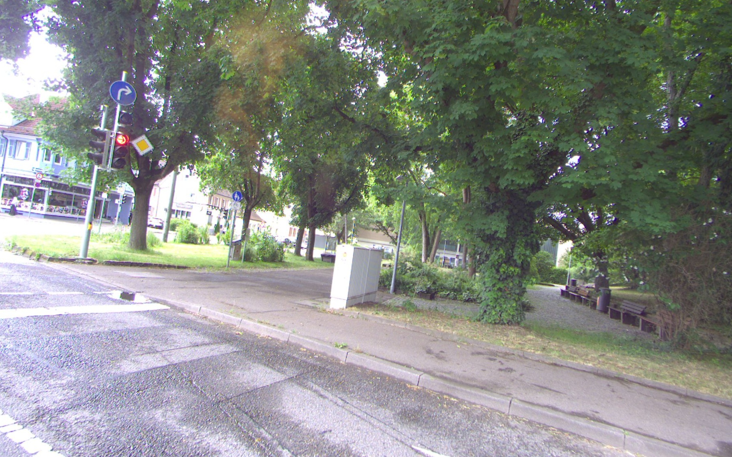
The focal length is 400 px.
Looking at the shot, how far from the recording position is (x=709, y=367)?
22.9 feet

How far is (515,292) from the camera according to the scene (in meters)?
8.41

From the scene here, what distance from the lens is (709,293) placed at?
6.78 meters

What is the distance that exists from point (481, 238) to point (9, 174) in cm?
4455

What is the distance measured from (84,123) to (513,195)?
1505 cm

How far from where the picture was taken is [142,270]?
37.0ft

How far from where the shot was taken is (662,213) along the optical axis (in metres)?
6.22

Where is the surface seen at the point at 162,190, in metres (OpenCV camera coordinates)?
(-30.03, -5.30, 59.44)

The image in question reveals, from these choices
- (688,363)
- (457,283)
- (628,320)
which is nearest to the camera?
(688,363)

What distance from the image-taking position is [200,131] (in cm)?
1421

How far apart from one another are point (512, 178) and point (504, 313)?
3.22 metres

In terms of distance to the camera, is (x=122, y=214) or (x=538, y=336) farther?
(x=122, y=214)

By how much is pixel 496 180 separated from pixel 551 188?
4.54ft

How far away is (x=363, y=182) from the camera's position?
2373 cm

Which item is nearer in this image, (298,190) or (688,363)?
(688,363)

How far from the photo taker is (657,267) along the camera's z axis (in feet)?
22.1

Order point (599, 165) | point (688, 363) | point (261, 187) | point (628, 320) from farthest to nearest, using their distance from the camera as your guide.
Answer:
1. point (261, 187)
2. point (628, 320)
3. point (688, 363)
4. point (599, 165)

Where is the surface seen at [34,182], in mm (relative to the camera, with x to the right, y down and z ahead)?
(-30440, -4109, 37256)

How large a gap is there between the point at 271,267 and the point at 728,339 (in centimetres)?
1612

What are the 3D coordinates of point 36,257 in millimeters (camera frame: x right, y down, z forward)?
(-8309, 709, 10170)

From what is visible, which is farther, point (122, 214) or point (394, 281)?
point (122, 214)

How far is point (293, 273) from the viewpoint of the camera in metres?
17.4

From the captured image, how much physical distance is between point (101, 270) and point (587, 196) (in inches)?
441
